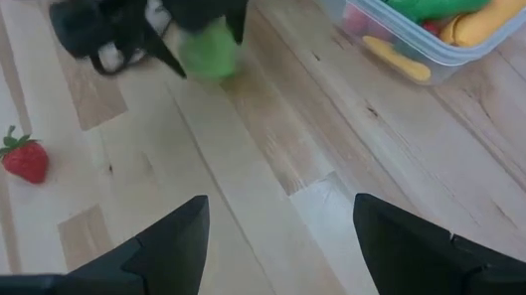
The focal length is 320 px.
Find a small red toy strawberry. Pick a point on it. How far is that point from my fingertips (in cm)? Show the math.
Where the fingertips would meet: pixel (283, 205), depth ≈ 10.9 cm
Small red toy strawberry: pixel (22, 154), depth ≈ 26.6 cm
Forward = object depth − fingertip depth = 26.6 − 10.9 = 15.7 cm
Right of the fingertips ≈ -20.1 cm
Down from the fingertips ≈ -1.6 cm
Straight-line distance = √(forward² + right² + down²) = √(15.7² + (-20.1)² + (-1.6)²) = 25.6 cm
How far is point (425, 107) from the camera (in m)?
0.28
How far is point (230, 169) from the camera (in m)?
0.27
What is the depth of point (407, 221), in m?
0.08
